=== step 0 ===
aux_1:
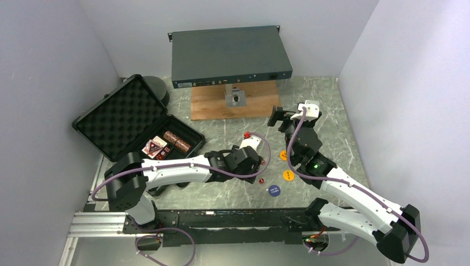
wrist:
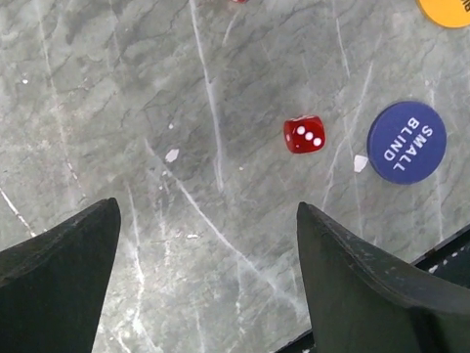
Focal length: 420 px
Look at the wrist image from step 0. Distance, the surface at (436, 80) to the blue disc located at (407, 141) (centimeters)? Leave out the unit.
3.9

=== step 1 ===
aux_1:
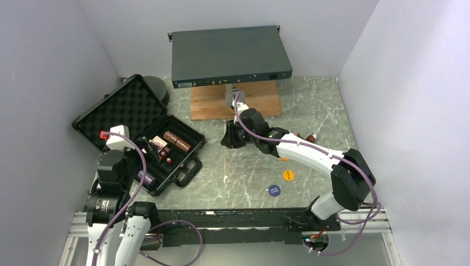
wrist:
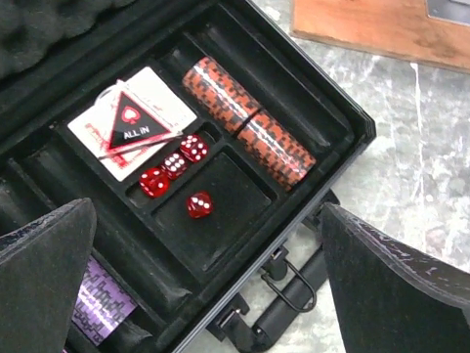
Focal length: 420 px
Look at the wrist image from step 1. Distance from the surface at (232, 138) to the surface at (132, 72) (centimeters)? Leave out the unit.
10.8

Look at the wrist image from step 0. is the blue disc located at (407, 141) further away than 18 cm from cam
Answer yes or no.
Yes.

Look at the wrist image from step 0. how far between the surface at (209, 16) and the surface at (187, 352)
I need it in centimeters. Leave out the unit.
18.9

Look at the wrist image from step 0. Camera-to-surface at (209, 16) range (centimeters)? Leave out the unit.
21.4

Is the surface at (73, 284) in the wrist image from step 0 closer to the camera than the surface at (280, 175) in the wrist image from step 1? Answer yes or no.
Yes.

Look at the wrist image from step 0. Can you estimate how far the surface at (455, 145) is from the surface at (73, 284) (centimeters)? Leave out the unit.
22.9

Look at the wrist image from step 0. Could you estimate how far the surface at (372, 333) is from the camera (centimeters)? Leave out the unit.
7.5

